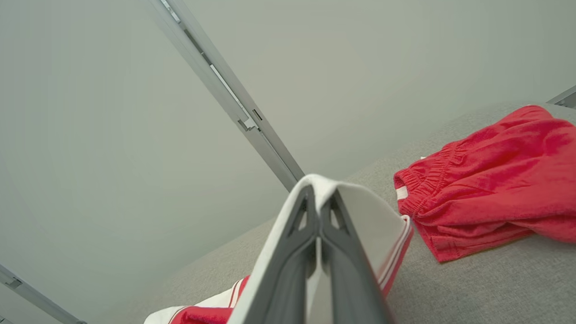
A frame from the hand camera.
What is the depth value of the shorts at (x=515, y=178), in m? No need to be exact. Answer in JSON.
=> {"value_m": 0.23}
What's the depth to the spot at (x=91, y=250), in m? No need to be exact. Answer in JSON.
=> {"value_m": 0.90}
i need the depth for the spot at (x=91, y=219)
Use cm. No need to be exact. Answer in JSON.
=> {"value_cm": 85}
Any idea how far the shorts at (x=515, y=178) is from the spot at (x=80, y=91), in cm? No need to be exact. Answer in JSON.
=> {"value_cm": 87}
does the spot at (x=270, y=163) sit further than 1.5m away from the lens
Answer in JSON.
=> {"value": false}
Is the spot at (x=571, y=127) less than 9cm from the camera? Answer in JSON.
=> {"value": false}
